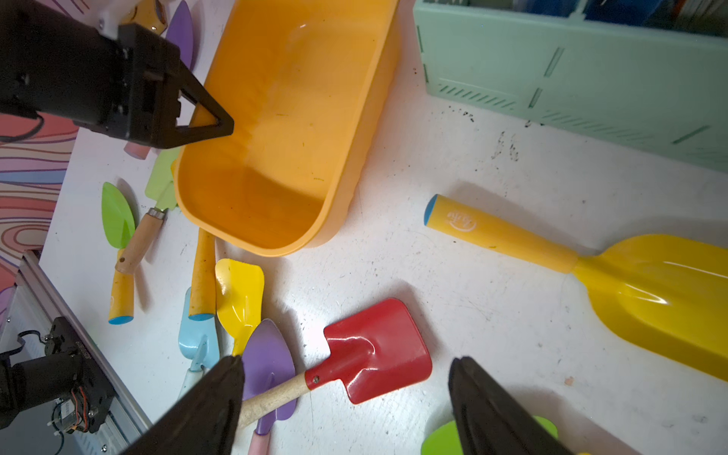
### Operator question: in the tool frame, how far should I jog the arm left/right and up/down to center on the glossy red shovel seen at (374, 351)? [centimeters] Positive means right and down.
[1.8, 10.6]

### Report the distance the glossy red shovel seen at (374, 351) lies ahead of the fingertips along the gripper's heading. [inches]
3.7

